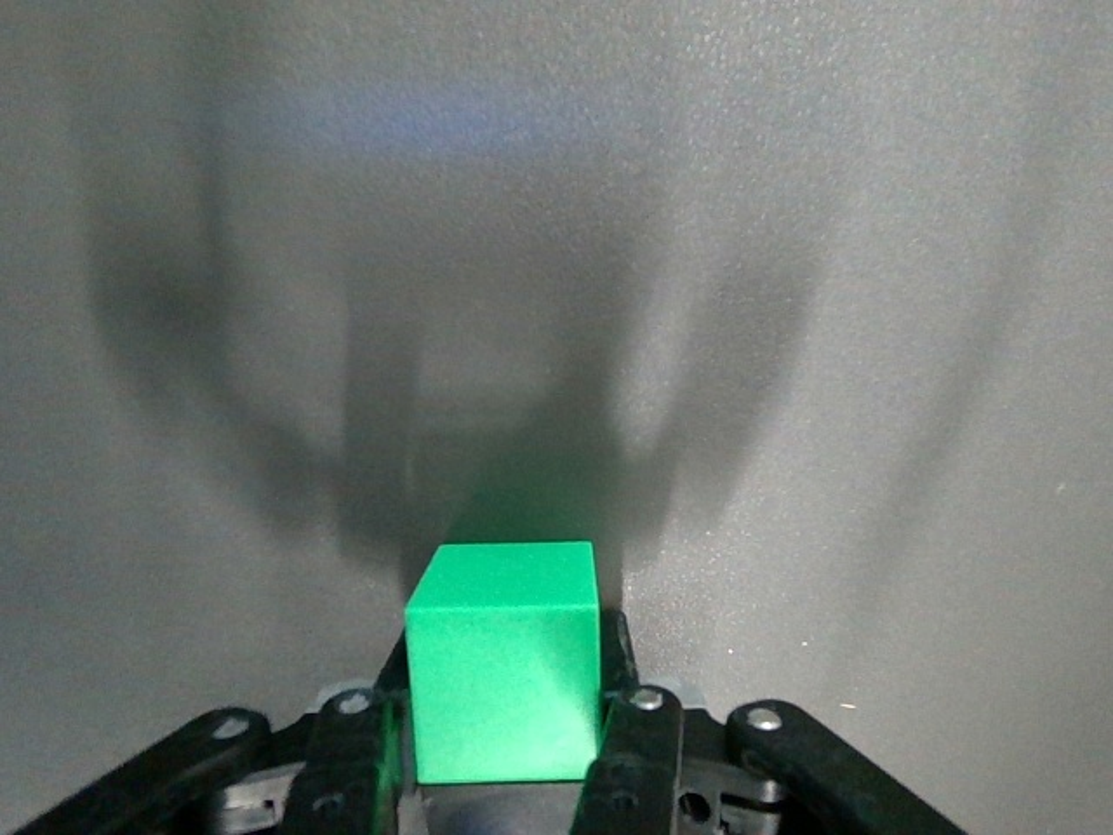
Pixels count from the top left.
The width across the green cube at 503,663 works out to 3.5 centimeters.
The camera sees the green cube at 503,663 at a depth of 12.3 centimeters.
